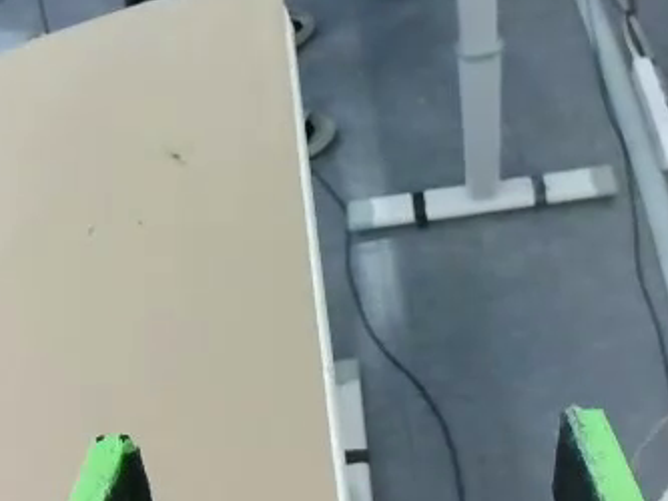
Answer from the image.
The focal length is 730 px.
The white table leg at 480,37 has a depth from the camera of 36.6 in.
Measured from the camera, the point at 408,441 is 46.6 in away.
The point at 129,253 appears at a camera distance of 15.5 in.
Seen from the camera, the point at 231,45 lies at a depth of 17.6 in.
